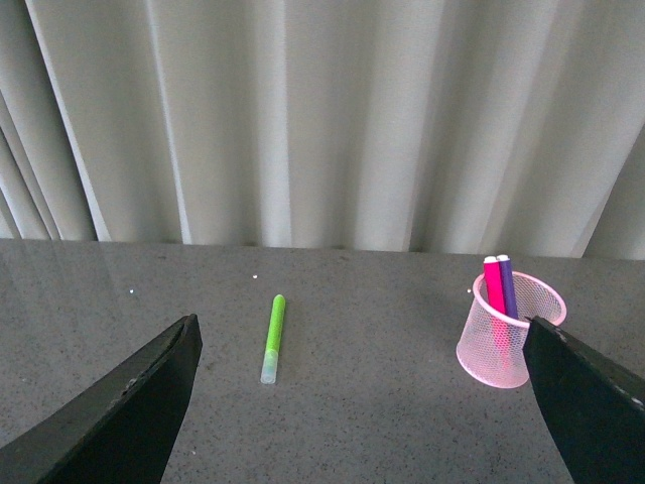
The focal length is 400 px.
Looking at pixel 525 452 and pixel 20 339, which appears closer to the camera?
pixel 525 452

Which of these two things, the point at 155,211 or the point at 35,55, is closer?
the point at 35,55

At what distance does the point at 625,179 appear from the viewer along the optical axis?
0.60 meters

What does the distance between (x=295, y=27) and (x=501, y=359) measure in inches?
16.98

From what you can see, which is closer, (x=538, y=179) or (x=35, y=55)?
(x=35, y=55)

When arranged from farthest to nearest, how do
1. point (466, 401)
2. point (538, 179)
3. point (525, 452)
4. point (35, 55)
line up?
point (538, 179), point (35, 55), point (466, 401), point (525, 452)

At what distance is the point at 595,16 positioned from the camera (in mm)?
487

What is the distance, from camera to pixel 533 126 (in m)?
0.56

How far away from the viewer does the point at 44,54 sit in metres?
0.48

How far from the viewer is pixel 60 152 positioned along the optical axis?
0.58 metres

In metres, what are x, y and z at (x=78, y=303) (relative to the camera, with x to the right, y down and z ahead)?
(-0.316, 0.071, 0.518)

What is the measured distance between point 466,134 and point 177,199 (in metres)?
0.44

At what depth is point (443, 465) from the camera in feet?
1.15

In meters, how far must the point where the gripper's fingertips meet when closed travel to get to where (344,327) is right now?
0.40

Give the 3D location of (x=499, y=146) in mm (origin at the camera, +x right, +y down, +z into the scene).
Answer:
(245, -140, 553)

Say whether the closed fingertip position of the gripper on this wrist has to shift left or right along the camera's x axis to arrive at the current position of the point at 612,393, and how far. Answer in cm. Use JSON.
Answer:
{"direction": "right", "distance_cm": 4.4}

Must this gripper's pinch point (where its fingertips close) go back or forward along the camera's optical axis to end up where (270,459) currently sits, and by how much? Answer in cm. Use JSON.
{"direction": "forward", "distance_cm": 24.7}

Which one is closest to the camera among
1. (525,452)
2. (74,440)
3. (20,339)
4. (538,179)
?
(74,440)

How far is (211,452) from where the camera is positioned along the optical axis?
35.2 centimetres

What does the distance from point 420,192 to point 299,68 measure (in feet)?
0.84

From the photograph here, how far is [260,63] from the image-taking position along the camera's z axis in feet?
1.69

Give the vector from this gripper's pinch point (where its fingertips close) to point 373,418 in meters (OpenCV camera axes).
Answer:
(0.041, 0.143, 0.285)

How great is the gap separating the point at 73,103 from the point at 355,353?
0.47m

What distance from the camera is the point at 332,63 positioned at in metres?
0.51

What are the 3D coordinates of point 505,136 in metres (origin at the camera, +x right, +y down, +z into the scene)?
(0.249, -0.151, 0.544)

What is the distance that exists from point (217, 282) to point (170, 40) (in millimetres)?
311

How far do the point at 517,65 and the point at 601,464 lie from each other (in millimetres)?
533
